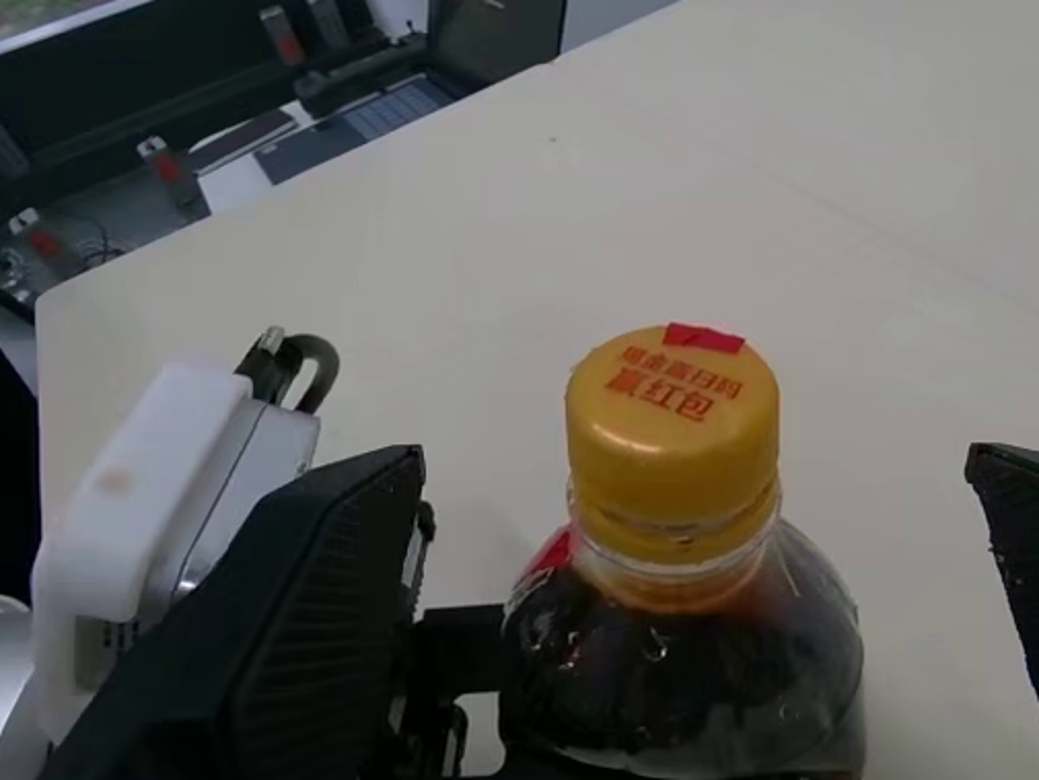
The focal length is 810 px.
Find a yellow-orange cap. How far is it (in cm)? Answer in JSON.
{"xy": [671, 408], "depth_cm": 9.9}
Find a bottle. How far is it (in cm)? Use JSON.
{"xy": [686, 641], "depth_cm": 11.8}
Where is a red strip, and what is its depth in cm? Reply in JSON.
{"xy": [690, 336], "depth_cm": 11.0}
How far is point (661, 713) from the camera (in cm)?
11.9
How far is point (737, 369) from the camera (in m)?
0.103
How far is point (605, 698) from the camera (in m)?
0.120
